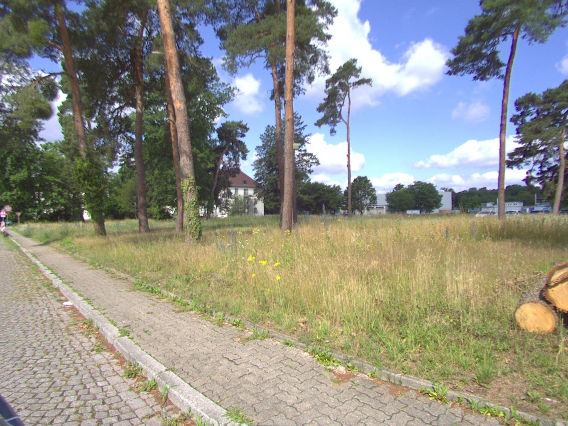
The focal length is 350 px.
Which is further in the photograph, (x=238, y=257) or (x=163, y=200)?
(x=163, y=200)

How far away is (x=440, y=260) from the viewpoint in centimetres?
608

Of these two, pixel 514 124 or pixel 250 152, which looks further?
pixel 250 152

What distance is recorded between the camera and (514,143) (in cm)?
3411

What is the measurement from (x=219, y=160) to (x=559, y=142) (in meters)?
47.1

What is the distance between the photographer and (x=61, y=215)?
64.2 metres

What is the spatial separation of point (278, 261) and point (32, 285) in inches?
224

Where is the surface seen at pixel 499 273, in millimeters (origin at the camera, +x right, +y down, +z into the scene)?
(2946, 806, 5044)

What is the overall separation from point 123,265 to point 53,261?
189 inches

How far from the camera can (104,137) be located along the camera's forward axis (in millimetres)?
25884

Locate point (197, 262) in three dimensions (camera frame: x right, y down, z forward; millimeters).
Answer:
(-1857, 1038, 7493)

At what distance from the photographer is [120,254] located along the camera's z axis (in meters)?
10.5

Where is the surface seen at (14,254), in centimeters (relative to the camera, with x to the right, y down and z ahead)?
(-1249, 189, 1574)

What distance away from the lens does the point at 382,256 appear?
6.59 metres

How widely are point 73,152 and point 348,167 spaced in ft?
118

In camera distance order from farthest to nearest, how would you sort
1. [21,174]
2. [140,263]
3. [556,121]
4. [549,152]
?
1. [21,174]
2. [549,152]
3. [556,121]
4. [140,263]

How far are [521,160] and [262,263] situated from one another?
3923 centimetres

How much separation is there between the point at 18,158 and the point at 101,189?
46.7 meters

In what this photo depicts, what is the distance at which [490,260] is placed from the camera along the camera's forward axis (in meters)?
5.70

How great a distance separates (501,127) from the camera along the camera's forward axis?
1105 inches

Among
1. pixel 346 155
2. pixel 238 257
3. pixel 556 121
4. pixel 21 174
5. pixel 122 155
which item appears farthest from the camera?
pixel 21 174

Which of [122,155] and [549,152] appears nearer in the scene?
[122,155]

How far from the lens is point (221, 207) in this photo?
64.5 metres
